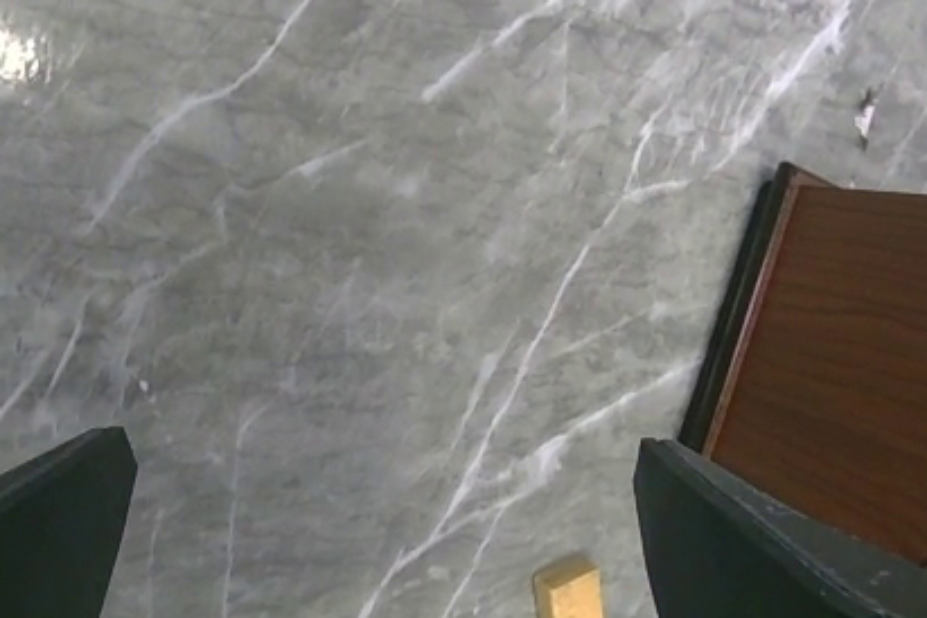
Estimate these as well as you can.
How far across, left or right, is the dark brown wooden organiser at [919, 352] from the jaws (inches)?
right 6.1
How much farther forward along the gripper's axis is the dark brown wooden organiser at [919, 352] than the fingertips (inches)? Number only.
3.4
